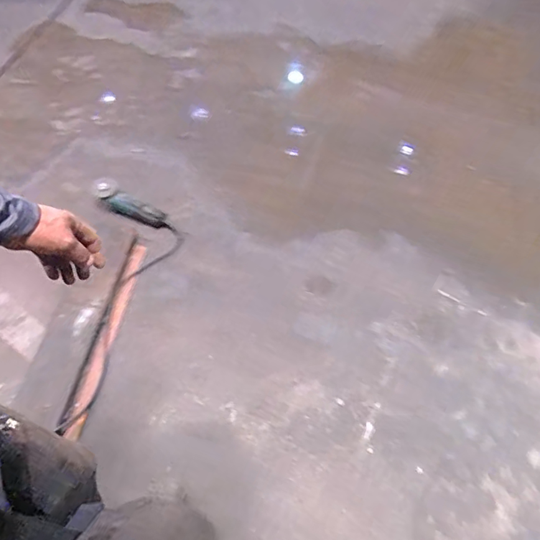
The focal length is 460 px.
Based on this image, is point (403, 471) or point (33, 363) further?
point (33, 363)

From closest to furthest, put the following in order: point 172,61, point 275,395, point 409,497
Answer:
point 409,497 < point 275,395 < point 172,61

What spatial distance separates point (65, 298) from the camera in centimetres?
146.6

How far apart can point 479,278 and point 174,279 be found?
1036 mm

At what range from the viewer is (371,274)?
4.990 ft

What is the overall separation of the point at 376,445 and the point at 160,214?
104.7 centimetres

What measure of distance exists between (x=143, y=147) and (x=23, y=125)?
2.006 ft

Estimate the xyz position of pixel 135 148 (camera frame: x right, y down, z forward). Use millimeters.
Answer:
(-592, -537, 2039)

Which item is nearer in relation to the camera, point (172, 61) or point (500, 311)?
point (500, 311)

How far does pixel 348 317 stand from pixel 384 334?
12.2cm

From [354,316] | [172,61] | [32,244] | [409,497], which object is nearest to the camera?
[32,244]

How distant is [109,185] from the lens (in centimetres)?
169.9

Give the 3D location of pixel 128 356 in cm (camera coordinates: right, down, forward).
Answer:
(-43.5, 26.7, 142.0)

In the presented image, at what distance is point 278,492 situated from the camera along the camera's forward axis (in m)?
1.193

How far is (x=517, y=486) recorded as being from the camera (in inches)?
45.80

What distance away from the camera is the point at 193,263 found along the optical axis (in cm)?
162.3

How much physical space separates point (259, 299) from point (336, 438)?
19.83 inches

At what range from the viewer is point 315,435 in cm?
125.4

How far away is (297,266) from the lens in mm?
1588

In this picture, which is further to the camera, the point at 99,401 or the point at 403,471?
the point at 99,401

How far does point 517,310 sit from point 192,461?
3.501 feet

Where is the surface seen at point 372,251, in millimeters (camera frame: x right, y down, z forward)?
(343, -62, 1547)

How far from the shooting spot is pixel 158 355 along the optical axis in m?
1.426
